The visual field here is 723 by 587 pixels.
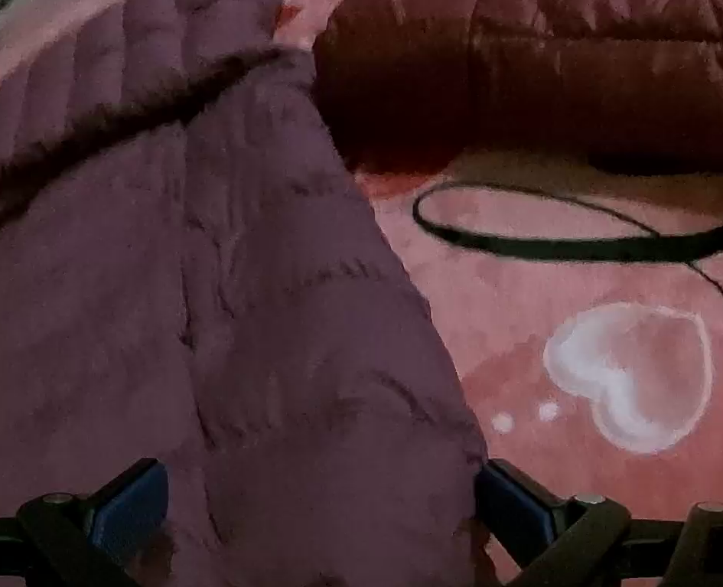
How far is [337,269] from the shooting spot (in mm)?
197

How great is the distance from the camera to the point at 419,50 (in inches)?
8.38

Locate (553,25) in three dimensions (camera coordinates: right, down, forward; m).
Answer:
(0.070, -0.101, 0.188)

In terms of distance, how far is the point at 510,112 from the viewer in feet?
0.681

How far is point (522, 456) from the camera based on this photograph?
164 mm

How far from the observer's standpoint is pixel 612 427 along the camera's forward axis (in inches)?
6.25

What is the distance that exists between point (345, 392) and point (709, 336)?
0.394ft

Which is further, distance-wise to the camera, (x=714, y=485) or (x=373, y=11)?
(x=373, y=11)

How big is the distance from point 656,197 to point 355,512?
0.163 metres

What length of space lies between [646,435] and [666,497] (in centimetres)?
2.1

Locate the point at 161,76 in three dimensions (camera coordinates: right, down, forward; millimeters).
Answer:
(-131, -147, 345)

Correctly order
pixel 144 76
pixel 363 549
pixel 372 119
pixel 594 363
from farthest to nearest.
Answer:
pixel 144 76 → pixel 372 119 → pixel 594 363 → pixel 363 549

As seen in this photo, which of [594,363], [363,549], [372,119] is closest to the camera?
[363,549]

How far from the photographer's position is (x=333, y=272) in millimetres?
196

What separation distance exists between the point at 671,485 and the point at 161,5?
43.8 cm

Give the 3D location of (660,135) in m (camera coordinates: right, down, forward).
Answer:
(0.108, -0.060, 0.182)

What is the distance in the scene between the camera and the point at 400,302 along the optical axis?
0.187m

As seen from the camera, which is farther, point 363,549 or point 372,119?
point 372,119

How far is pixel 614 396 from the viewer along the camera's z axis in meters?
0.164

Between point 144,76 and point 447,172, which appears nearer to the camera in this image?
point 447,172

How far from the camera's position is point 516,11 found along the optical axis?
0.637ft

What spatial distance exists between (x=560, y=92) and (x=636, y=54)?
0.108 ft

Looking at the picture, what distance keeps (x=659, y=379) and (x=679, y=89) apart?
0.102 m
